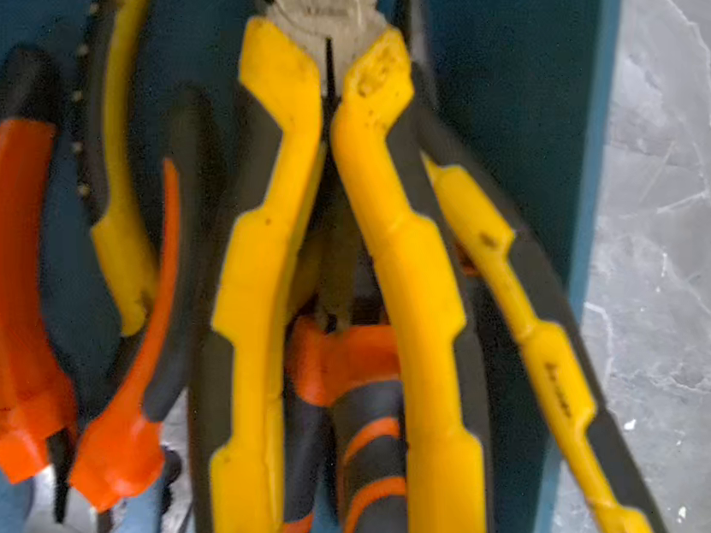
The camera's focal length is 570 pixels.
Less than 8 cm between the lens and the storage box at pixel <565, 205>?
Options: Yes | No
No
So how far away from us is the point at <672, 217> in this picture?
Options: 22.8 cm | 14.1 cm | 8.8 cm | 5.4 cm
22.8 cm
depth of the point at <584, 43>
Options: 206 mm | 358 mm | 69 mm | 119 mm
119 mm
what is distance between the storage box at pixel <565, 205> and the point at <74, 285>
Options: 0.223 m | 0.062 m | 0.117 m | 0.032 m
0.117 m
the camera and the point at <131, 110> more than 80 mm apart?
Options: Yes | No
Yes
